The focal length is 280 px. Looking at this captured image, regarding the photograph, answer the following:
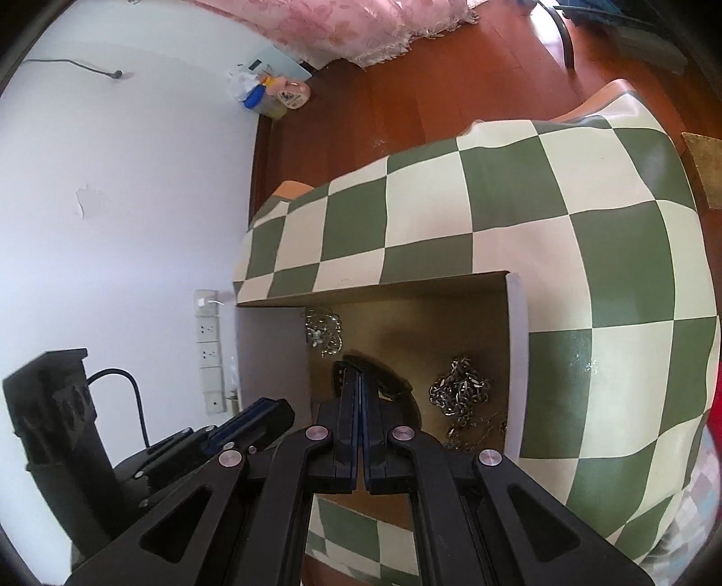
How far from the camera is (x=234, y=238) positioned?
98.7 cm

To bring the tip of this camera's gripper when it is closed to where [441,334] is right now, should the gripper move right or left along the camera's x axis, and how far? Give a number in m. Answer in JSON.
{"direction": "right", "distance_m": 0.050}

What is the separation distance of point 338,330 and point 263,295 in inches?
5.65

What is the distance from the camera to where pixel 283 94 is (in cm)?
90.1

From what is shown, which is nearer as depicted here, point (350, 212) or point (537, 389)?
point (537, 389)

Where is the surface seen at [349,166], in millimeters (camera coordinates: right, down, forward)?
(-32, -459, 832)

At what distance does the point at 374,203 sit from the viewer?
24.9cm

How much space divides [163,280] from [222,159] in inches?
21.71

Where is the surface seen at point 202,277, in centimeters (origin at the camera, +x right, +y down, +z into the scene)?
(-55.0, -10.1, 86.8)

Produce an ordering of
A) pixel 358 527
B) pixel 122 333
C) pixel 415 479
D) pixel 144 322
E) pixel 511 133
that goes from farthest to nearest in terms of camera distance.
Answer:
1. pixel 144 322
2. pixel 122 333
3. pixel 358 527
4. pixel 511 133
5. pixel 415 479

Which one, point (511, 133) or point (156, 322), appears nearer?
point (511, 133)

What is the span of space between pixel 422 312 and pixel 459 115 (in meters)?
0.73

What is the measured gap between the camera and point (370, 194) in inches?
10.03

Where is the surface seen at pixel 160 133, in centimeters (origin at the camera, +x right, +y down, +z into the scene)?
(-73.5, -64.4, 68.3)

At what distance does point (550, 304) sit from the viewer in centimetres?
13.2

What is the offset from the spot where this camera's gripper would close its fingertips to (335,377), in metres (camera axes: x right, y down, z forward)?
(-0.018, 0.016, 0.072)

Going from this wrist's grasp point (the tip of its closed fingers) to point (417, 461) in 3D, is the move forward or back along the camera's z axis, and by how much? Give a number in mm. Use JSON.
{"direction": "back", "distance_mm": 63}

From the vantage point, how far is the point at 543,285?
0.14 m

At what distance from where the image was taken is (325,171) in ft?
2.93

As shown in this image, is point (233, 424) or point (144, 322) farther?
point (144, 322)

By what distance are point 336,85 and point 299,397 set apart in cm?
117.8

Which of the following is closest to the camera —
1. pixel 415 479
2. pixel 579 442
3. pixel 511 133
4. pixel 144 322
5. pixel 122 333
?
pixel 415 479

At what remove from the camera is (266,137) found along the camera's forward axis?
109.1 cm

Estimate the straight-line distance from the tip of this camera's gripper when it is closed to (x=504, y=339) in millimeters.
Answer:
86

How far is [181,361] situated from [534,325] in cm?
96.1

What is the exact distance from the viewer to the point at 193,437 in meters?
0.15

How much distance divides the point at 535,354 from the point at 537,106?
29.28 inches
